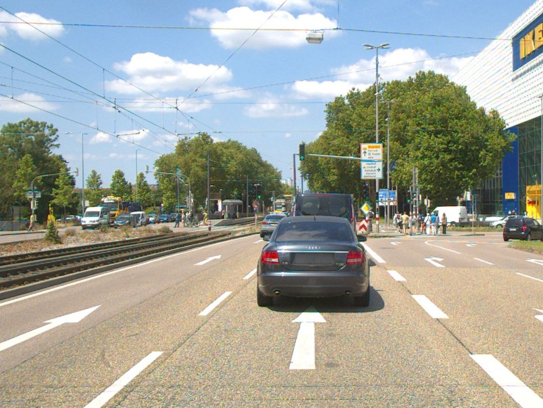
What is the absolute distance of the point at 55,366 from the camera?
7.62 meters

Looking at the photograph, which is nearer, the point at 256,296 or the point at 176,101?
the point at 256,296

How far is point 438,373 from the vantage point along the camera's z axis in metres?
7.13

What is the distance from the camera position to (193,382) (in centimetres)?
690

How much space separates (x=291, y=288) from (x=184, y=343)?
2.88 m

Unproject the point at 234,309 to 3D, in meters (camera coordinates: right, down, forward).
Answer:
(-0.58, 1.58, 11.79)

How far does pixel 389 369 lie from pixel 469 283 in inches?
374

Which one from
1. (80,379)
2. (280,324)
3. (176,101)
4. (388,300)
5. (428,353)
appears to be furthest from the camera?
(176,101)

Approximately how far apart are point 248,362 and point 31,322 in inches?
168

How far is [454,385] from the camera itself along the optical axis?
6.68 metres

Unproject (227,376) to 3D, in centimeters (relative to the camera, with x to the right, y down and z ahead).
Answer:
(-42, 157, 719)

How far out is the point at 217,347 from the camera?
8573mm

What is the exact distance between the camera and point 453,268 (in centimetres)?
2053

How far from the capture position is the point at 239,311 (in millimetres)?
11552

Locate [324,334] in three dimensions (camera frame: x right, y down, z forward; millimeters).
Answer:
(678, 1576, 9443)

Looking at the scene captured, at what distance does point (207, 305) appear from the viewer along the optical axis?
12.4 m

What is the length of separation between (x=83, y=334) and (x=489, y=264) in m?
15.4

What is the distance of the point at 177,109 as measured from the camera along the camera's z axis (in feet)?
129

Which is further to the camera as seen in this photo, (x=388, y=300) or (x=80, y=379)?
(x=388, y=300)

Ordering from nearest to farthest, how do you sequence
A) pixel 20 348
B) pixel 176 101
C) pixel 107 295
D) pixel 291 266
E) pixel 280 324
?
pixel 20 348 < pixel 280 324 < pixel 291 266 < pixel 107 295 < pixel 176 101

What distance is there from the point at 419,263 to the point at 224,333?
14091 mm

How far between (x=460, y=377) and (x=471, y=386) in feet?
1.32

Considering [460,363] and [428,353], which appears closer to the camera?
[460,363]
